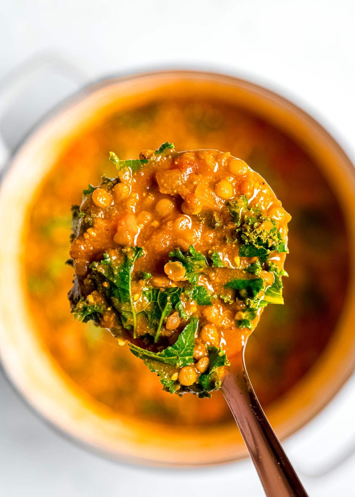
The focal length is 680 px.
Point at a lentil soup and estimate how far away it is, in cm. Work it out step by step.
Position in the image: (277, 327)
Edge pixels: (28, 299), (341, 217)
Span in the image = sqrt((341 - 28)^2 + (299 - 217)^2) = 324 px
Actual span: about 21.5 cm
Depth = focal length * actual span / span in the image = 680 * 21.5 / 324 = 45.1 cm
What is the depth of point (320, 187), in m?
0.442
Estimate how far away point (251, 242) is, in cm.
34.3
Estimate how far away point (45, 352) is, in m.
0.454
